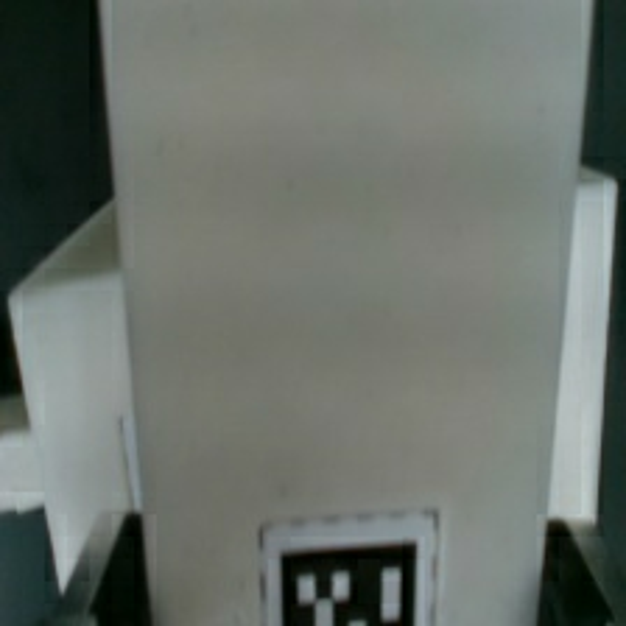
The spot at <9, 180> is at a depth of 8.2 in.
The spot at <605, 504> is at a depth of 10.1 in.
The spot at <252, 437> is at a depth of 2.6 in.
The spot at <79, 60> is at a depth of 8.0 in.
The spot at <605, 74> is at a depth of 8.7 in.
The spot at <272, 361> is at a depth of 2.5 in.
